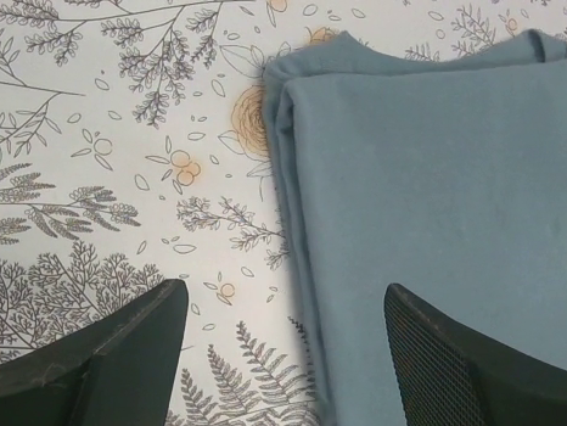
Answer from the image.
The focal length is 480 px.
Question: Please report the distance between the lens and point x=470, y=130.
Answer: Close to 0.290m.

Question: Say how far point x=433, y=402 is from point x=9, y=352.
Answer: It's about 0.196m.

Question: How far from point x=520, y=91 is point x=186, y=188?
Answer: It comes to 0.217m.

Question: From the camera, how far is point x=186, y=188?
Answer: Maybe 0.243m.

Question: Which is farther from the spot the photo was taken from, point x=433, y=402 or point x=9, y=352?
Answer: Point x=9, y=352 lies farther out.

